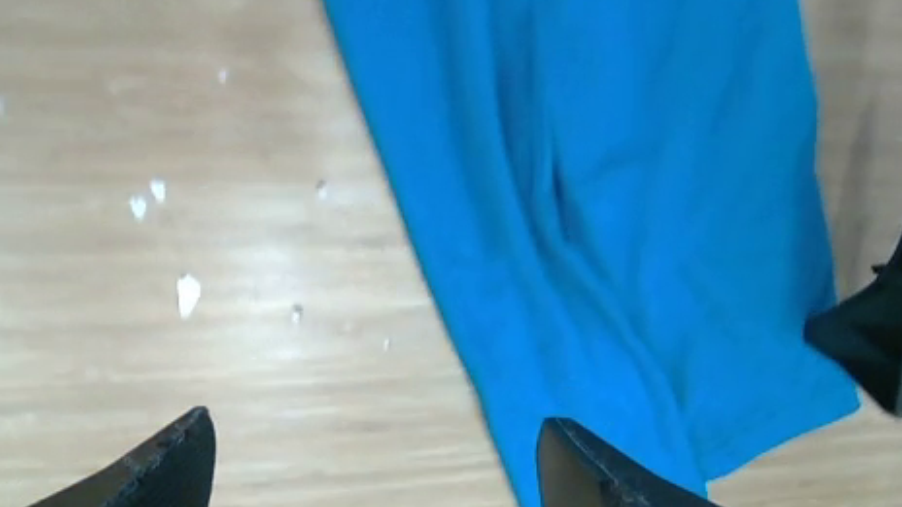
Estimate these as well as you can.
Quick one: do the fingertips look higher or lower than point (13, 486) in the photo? Higher.
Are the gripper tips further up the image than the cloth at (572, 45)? No.
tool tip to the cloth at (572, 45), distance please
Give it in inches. 8.9 inches.
